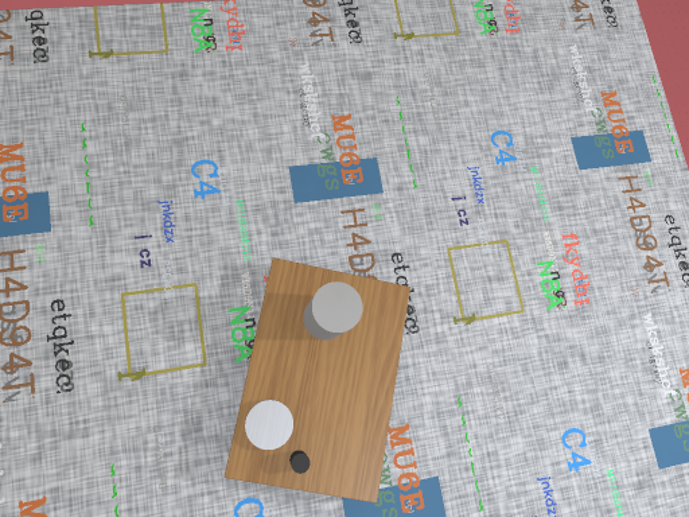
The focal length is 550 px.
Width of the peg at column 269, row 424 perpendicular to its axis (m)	0.031
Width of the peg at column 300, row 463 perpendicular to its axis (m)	0.012
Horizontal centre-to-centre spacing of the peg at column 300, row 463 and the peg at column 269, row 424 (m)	0.031
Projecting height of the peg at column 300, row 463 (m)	0.017
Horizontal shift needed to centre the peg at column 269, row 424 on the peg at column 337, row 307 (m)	0.080
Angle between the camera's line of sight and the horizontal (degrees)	75
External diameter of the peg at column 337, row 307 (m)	0.031
